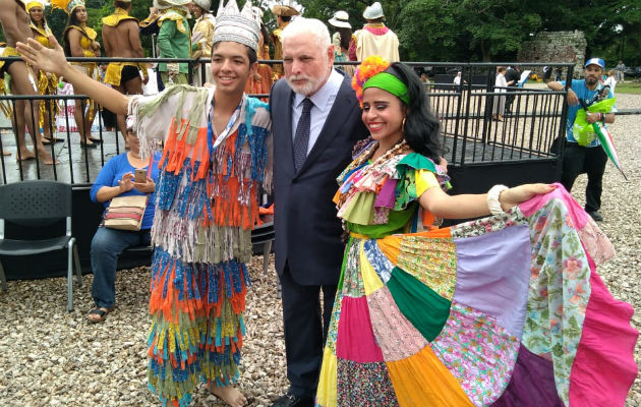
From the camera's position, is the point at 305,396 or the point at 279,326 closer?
the point at 305,396

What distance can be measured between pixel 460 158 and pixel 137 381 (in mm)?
4746

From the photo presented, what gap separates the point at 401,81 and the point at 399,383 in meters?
1.24

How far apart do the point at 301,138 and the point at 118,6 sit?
5159 mm

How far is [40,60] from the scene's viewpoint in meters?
2.25

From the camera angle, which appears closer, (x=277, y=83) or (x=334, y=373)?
(x=334, y=373)

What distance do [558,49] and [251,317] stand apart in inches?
1570

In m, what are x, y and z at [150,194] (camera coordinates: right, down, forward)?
(-1.43, -0.07, 4.33)

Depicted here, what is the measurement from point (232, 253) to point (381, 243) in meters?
0.83

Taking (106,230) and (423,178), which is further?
(106,230)

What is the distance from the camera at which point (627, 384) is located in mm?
1757

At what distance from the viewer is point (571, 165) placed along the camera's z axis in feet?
22.6

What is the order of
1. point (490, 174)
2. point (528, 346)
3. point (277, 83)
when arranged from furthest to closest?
point (490, 174) → point (277, 83) → point (528, 346)

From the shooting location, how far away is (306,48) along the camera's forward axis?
232 cm

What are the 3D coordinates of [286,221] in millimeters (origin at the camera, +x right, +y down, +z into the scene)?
(-164, 85, 2479)

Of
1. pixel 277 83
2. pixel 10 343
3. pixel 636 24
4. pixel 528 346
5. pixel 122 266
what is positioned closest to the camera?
pixel 528 346

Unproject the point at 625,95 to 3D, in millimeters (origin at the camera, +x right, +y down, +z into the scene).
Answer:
(16489, -5863, 27938)

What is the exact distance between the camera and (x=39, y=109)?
610cm

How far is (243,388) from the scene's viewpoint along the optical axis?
312 cm

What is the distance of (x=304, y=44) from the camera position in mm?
2314

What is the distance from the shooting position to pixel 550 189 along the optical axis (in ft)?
5.78

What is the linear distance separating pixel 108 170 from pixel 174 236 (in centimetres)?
211

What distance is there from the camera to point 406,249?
2.11 m
